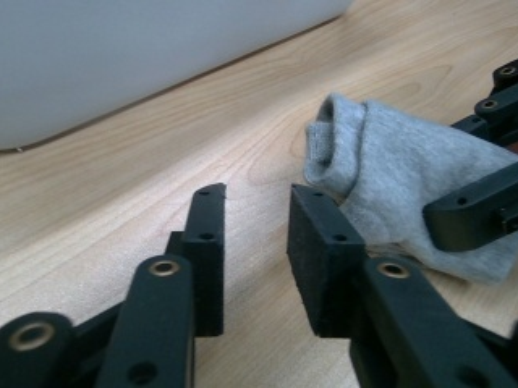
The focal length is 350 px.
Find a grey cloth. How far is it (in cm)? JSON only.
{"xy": [389, 160], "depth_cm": 10.8}
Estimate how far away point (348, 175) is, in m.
0.105
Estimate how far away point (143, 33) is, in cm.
14.7
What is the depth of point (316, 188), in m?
0.098
